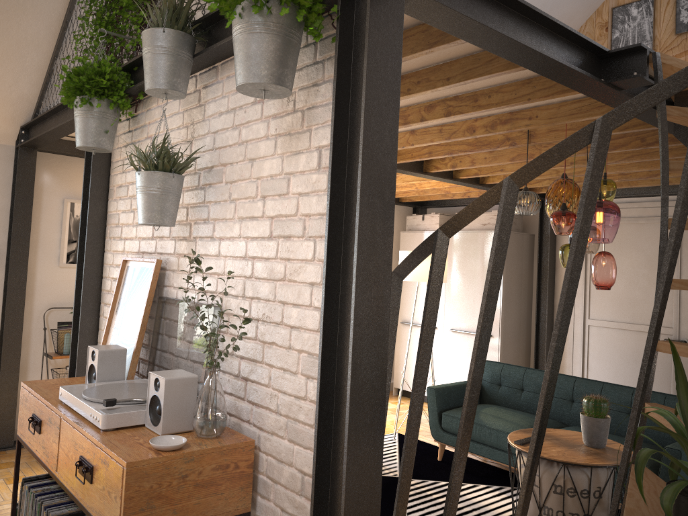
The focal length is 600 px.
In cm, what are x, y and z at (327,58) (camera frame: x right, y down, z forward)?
(-5, -55, 187)

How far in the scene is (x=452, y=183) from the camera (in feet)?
17.9

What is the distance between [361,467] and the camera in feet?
5.10

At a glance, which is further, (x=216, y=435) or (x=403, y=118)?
(x=403, y=118)

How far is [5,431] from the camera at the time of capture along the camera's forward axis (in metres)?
4.59

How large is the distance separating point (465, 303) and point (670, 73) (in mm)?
4238

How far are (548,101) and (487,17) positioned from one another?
1.36 m

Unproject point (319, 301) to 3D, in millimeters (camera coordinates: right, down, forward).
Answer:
(-74, 208, 1808)

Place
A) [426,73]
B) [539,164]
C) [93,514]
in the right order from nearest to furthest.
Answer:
[539,164] → [93,514] → [426,73]

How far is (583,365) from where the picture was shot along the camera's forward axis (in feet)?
19.8

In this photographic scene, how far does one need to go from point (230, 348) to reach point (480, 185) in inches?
151

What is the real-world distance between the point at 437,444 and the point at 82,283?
3.47 metres

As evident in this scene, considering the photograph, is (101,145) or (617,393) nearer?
(101,145)

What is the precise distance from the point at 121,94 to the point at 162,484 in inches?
76.5

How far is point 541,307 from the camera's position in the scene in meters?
6.37

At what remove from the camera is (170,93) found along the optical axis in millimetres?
2363

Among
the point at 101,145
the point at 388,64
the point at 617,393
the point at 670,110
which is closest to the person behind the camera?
the point at 388,64

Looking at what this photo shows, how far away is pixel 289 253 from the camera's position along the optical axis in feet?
6.38

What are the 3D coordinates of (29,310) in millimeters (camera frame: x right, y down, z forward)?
(-2562, 637, 4856)

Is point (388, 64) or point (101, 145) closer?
point (388, 64)

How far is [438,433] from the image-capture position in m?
4.82

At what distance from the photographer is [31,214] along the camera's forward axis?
471 centimetres

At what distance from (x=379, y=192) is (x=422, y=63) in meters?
1.35
